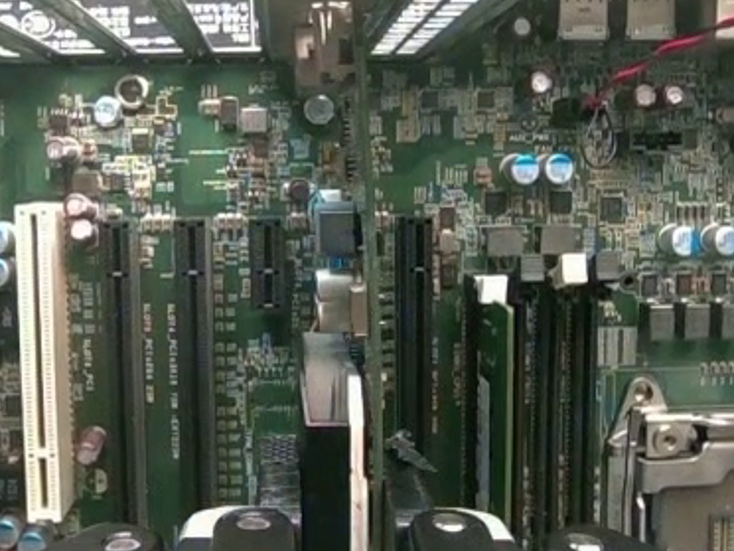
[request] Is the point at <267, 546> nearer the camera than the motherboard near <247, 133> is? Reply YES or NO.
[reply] YES.
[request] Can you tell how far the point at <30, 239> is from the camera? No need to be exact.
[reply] 20 cm.
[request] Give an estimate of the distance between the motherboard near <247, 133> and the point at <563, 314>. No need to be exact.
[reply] 10 cm.
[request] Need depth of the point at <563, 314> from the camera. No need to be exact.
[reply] 23 cm.
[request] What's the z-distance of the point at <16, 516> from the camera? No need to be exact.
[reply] 22 cm.
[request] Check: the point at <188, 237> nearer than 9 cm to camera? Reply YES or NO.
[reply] NO.
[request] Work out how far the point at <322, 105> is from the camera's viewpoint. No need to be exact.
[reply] 21 cm.
